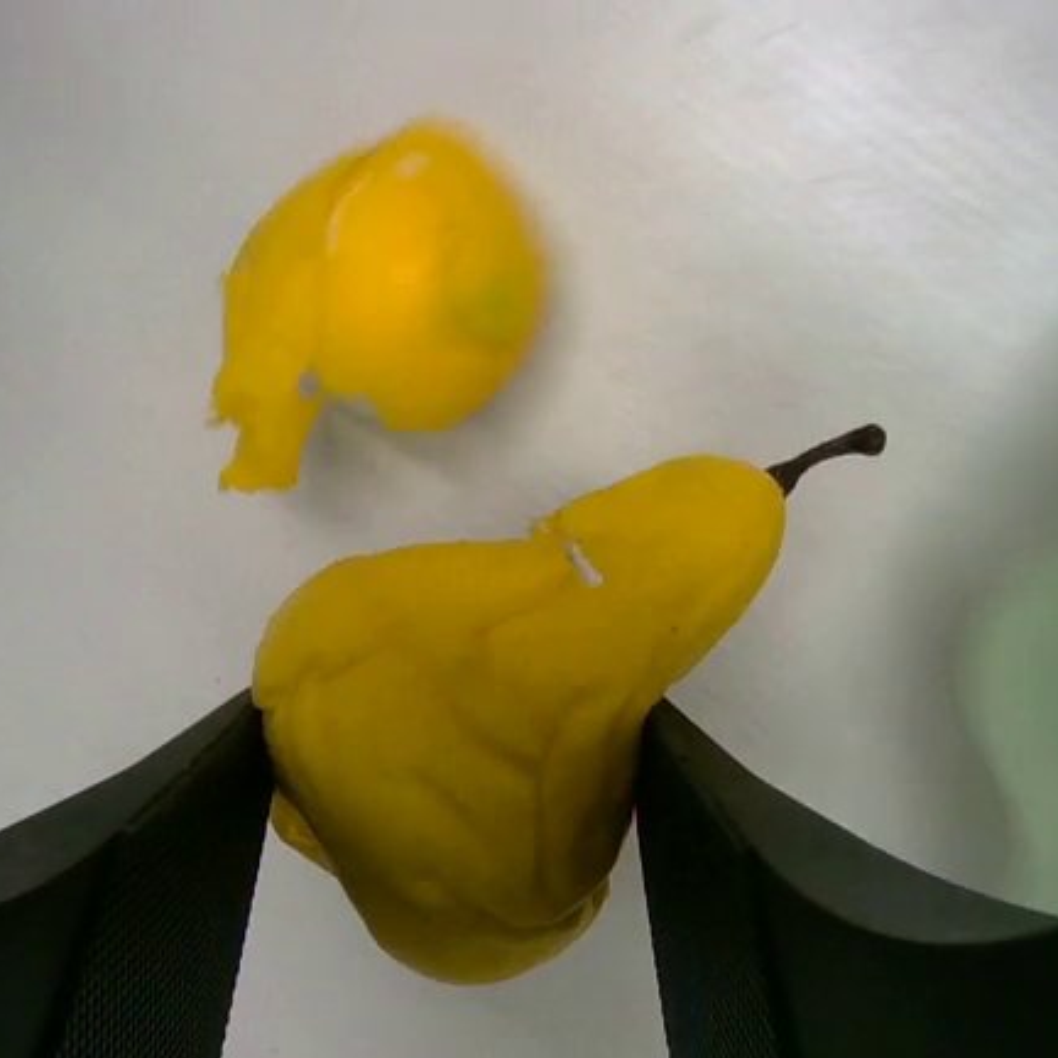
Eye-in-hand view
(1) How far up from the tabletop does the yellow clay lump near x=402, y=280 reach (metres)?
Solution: About 0.058 m
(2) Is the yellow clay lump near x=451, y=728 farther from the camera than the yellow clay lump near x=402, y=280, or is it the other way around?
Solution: The yellow clay lump near x=402, y=280
